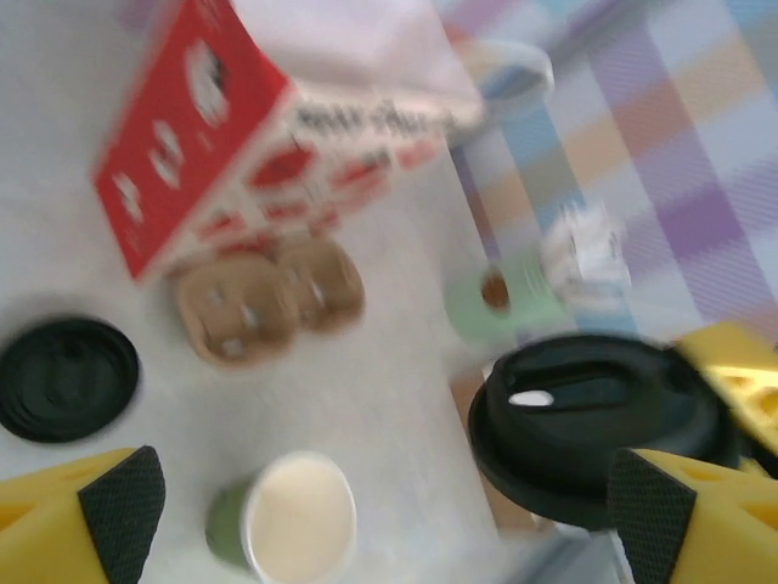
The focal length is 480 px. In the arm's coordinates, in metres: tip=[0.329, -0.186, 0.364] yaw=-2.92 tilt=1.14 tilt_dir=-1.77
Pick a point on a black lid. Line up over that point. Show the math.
Black lid: pixel (602, 426)
Going straight down, the gripper lands at: (42, 540)
Offset right in the image ~ 0.081 m
Offset up in the image ~ 0.021 m
Image right, in the arm's axes = (cos(yaw), sin(yaw)) = (cos(-2.92), sin(-2.92)) = (-0.976, -0.220)
Image up, in the arm's axes = (-sin(yaw), cos(yaw)) = (0.220, -0.976)
Move = offset right * image right + offset up * image up = 0.081 * (-0.976, -0.220) + 0.021 * (0.220, -0.976) = (-0.074, -0.038) m
New position = tip + move = (0.329, -0.186) + (-0.074, -0.038) = (0.255, -0.224) m
Distance to move = sqrt((-0.074)**2 + (-0.038)**2) = 0.083 m
Already lined up (within 0.02 m)? 0.083 >= 0.02, so no
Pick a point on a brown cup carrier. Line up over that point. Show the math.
Brown cup carrier: pixel (268, 292)
Going straight down, the gripper lands at: (42, 540)
Offset right in the image ~ 0.119 m
Offset up in the image ~ 0.217 m
Image right, in the arm's axes = (cos(yaw), sin(yaw)) = (cos(-2.92), sin(-2.92)) = (-0.976, -0.220)
Image up, in the arm's axes = (-sin(yaw), cos(yaw)) = (0.220, -0.976)
Move = offset right * image right + offset up * image up = 0.119 * (-0.976, -0.220) + 0.217 * (0.220, -0.976) = (-0.068, -0.238) m
New position = tip + move = (0.329, -0.186) + (-0.068, -0.238) = (0.261, -0.424) m
Distance to move = sqrt((-0.068)**2 + (-0.238)**2) = 0.248 m
Already lined up (within 0.02 m)? 0.248 >= 0.02, so no
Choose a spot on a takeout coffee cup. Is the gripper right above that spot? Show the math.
Takeout coffee cup: pixel (298, 523)
Going straight down, the gripper lands at: (42, 540)
Offset right in the image ~ 0.158 m
Offset up in the image ~ 0.014 m
Image right, in the arm's axes = (cos(yaw), sin(yaw)) = (cos(-2.92), sin(-2.92)) = (-0.976, -0.220)
Image up, in the arm's axes = (-sin(yaw), cos(yaw)) = (0.220, -0.976)
Move = offset right * image right + offset up * image up = 0.158 * (-0.976, -0.220) + 0.014 * (0.220, -0.976) = (-0.151, -0.048) m
New position = tip + move = (0.329, -0.186) + (-0.151, -0.048) = (0.178, -0.234) m
Distance to move = sqrt((-0.151)**2 + (-0.048)**2) = 0.158 m
Lined up (within 0.02 m)? 0.158 >= 0.02, so no
